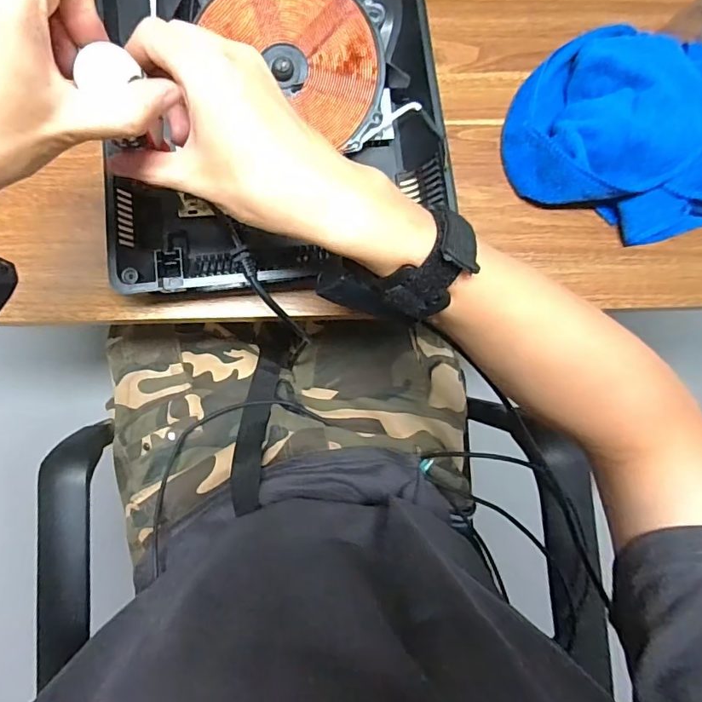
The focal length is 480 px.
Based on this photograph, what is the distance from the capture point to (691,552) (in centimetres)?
27.1

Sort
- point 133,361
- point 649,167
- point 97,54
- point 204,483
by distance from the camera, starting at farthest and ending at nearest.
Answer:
1. point 133,361
2. point 204,483
3. point 649,167
4. point 97,54

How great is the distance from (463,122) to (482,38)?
0.085m

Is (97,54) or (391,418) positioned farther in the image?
(391,418)

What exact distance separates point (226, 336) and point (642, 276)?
17.91 inches

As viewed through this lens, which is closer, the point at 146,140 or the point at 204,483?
the point at 146,140

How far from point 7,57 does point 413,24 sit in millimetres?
343

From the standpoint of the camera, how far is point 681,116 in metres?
0.422

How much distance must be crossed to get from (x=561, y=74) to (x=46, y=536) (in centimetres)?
66.5

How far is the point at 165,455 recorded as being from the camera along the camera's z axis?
1.772 feet

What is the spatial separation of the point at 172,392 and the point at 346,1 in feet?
1.436

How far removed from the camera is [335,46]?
37.4cm

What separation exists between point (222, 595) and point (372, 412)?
1.003 ft

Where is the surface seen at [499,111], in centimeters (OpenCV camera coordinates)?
(13.2, -22.2, 46.0)

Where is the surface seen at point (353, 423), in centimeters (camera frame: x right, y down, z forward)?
(-0.3, 8.8, 59.7)

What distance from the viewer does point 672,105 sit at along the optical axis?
421 millimetres

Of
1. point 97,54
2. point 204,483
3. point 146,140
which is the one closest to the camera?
point 97,54

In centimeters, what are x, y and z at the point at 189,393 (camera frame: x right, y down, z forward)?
(-20.2, 5.2, 57.0)

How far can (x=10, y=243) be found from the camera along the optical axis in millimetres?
386

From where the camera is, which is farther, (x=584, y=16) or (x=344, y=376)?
(x=344, y=376)

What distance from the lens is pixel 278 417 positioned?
563 millimetres

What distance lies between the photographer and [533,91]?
1.495ft

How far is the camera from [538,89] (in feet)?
1.497
